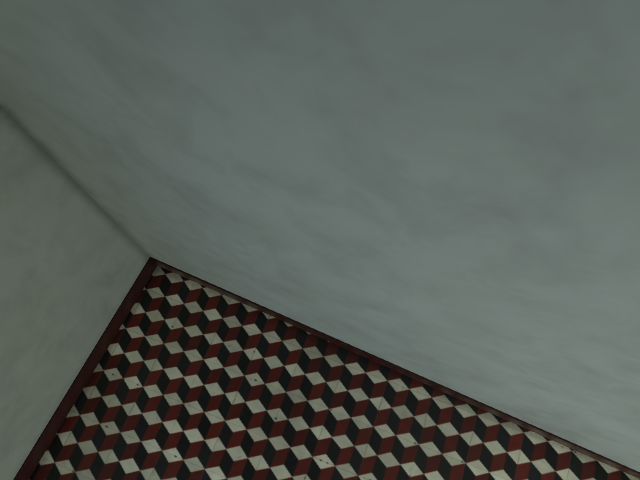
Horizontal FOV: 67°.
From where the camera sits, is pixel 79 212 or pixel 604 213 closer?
pixel 604 213

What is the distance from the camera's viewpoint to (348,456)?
1.992m

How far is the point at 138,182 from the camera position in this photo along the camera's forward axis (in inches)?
51.15

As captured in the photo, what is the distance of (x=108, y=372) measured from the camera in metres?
2.136

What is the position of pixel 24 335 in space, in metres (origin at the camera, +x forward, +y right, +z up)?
(1.630, -1.005, -0.325)

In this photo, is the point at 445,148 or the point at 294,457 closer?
the point at 445,148

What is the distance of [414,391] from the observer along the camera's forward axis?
2085 mm

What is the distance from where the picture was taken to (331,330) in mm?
1969

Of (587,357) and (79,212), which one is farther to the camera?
(79,212)

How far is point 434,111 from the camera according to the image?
1.850ft

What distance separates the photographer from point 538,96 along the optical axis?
18.94 inches

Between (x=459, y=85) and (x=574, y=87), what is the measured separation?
11.1cm

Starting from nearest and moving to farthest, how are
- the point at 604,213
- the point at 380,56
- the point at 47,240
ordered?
the point at 380,56
the point at 604,213
the point at 47,240

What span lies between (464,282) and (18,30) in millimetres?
935

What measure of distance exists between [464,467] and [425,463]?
15.9 centimetres

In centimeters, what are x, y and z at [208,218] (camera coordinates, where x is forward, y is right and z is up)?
(131.9, -30.7, 5.9)

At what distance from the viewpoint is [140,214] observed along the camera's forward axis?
63.17 inches

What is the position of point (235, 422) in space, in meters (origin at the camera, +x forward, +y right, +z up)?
(2.049, -0.361, -0.781)

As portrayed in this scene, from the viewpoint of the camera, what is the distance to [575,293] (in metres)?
0.811

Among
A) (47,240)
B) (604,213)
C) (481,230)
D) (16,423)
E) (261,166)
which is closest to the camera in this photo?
(604,213)

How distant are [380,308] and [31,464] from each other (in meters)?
1.633

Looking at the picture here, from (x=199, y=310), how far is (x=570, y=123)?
197.9 centimetres

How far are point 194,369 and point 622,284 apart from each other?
1.813 m
